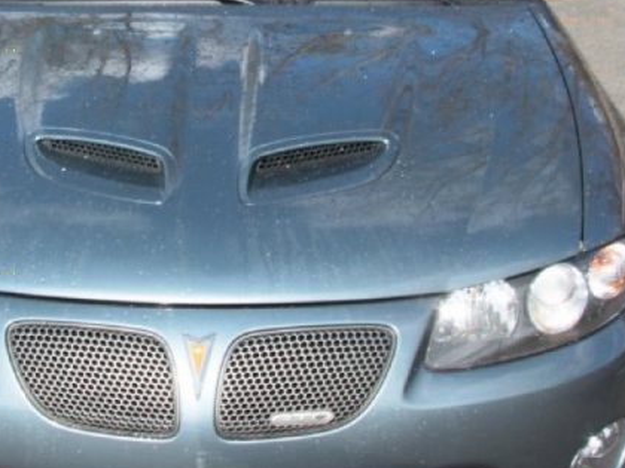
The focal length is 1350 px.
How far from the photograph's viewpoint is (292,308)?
2.40 m

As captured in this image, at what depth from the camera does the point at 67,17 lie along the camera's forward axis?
3.47 m

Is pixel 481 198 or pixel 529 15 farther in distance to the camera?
pixel 529 15

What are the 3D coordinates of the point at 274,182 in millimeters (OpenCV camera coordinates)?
(-75, -103, 2665)

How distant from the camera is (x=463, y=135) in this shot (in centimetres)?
286

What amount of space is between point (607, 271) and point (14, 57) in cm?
150

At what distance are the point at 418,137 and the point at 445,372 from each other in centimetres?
61

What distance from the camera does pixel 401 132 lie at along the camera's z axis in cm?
285

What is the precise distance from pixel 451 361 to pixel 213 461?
460mm

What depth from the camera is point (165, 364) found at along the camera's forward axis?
2.38 metres

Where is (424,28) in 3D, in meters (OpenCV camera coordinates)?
(0.28, -0.52, 3.40)

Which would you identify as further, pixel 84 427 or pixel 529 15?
pixel 529 15

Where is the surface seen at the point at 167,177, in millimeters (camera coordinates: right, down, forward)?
(-287, -112, 2663)

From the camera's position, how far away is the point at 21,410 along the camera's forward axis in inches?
94.2

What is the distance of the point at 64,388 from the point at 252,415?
13.3 inches

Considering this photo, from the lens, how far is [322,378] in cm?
240

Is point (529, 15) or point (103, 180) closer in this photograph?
point (103, 180)

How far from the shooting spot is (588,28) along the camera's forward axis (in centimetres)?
848

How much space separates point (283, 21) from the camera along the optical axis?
11.2 ft

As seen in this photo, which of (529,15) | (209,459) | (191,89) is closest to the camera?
(209,459)

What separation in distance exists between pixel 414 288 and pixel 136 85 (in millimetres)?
946

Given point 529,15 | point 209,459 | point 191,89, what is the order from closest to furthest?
1. point 209,459
2. point 191,89
3. point 529,15

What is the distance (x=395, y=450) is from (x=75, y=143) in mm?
945
